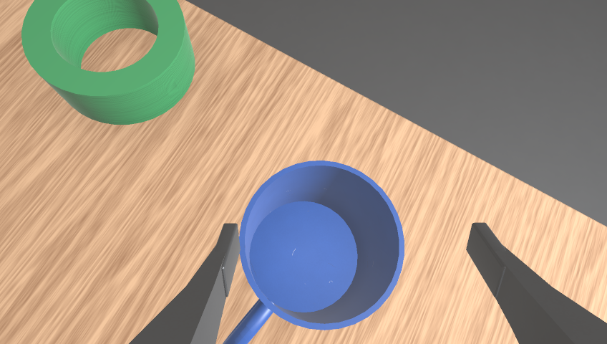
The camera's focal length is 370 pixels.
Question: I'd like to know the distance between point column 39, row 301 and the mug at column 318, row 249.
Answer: 20.2 centimetres

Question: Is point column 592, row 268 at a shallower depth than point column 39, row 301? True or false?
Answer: False

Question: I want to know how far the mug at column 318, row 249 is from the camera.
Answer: 28.7 centimetres

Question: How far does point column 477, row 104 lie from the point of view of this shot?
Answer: 116.8 centimetres

